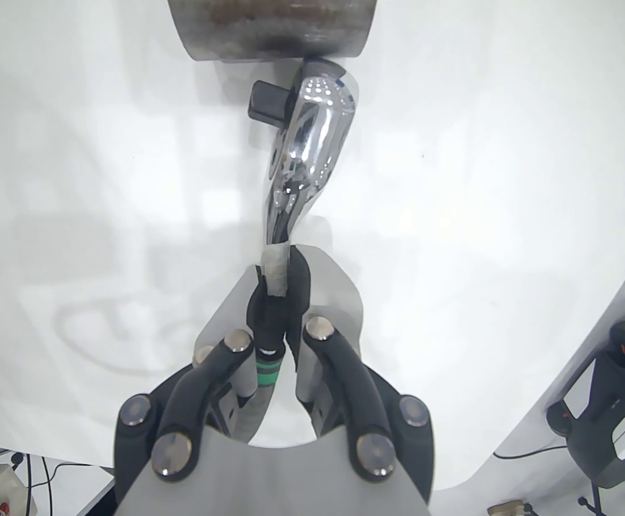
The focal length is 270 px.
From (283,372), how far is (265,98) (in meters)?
0.158

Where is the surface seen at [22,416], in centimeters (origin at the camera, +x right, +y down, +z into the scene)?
(-23.1, 12.8, 18.8)

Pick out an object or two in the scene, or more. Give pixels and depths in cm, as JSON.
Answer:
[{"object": "dull metal cylinder", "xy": [272, 5], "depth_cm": 6.2}, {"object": "ratchet wrench", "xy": [310, 142], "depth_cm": 8.6}]

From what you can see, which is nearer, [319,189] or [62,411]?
[319,189]

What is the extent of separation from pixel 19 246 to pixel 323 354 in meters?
0.162

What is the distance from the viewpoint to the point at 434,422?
0.208 meters

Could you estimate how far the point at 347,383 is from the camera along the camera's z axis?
0.236 ft

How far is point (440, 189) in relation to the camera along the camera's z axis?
0.402 ft

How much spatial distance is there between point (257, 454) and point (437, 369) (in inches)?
6.11

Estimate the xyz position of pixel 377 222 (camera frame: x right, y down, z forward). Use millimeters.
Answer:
(29, -15, 129)

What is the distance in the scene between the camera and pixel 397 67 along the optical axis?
0.099 m

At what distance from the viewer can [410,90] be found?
0.103m

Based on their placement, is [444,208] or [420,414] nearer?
[420,414]

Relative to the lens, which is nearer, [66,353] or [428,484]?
[428,484]

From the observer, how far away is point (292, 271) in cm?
11.3

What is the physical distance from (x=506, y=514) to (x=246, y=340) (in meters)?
2.361

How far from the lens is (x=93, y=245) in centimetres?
12.4

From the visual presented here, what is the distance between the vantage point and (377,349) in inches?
6.63
